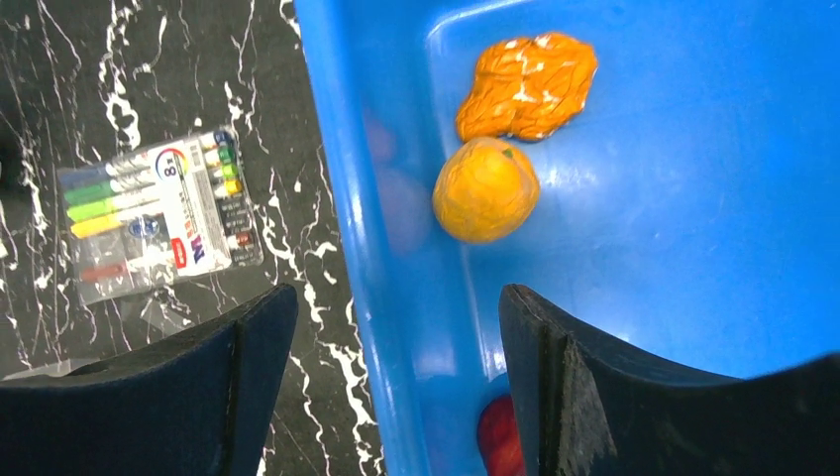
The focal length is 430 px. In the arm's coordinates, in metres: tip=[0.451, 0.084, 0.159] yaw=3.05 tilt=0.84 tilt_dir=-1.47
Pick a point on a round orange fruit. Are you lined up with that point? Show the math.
Round orange fruit: pixel (485, 195)
Spot straight below the gripper: (444, 258)
Offset right in the image ≈ 0.028 m
Offset up in the image ≈ 0.037 m
Image right, in the arm's axes = (cos(yaw), sin(yaw)) = (cos(3.05), sin(3.05)) = (-0.996, 0.091)
Image up, in the arm's axes = (-sin(yaw), cos(yaw)) = (-0.091, -0.996)
Move = offset right * image right + offset up * image up = 0.028 * (-0.996, 0.091) + 0.037 * (-0.091, -0.996) = (-0.031, -0.034) m
New position = tip + move = (0.451, 0.084) + (-0.031, -0.034) = (0.420, 0.050) m
Distance to move = sqrt((-0.031)^2 + (-0.034)^2) = 0.046 m
Lined up (within 0.02 m)? 0.046 >= 0.02, so no
